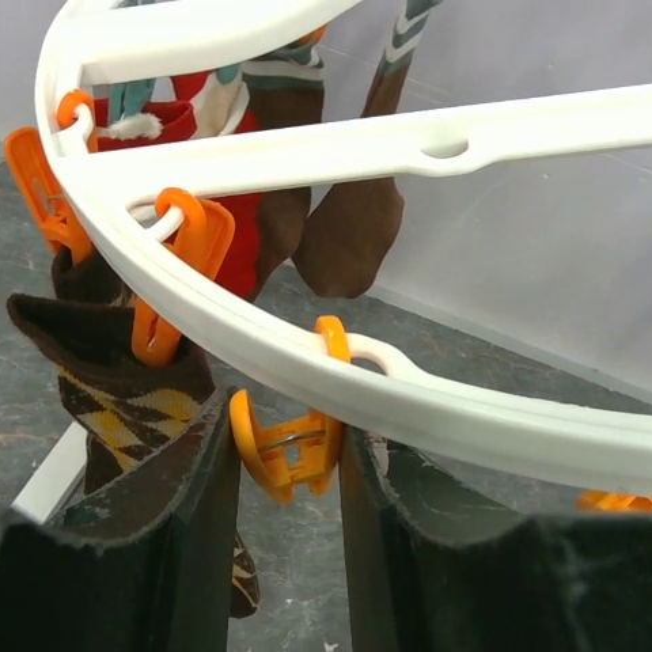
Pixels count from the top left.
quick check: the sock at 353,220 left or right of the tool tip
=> right
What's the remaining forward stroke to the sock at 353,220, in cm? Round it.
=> 26 cm
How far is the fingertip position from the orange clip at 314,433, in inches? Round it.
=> 1 in
